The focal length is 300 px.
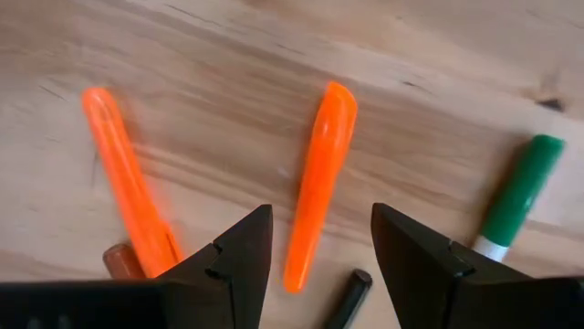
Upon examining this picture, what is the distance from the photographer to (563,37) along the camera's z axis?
0.11 metres

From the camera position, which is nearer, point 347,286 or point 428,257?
point 428,257

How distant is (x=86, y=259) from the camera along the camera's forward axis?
0.13 metres

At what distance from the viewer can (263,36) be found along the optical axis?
107mm

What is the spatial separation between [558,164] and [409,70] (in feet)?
0.26

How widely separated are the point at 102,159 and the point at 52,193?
3.0 centimetres

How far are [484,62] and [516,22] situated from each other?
17mm

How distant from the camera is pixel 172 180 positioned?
4.78 inches

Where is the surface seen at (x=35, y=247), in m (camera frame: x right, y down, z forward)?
(-0.116, 0.036, 0.128)

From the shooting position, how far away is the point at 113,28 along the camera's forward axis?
0.345 feet

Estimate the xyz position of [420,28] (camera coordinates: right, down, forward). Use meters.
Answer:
(0.045, -0.050, 0.108)

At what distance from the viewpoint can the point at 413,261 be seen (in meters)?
0.07

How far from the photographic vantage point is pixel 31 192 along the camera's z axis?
12.1cm

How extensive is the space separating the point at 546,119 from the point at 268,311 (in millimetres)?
147

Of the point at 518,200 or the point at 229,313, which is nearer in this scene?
the point at 229,313

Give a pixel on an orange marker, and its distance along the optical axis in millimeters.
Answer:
(317,179), 118 millimeters

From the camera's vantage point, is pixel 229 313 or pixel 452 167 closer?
pixel 229 313

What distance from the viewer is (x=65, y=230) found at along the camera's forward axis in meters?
0.13
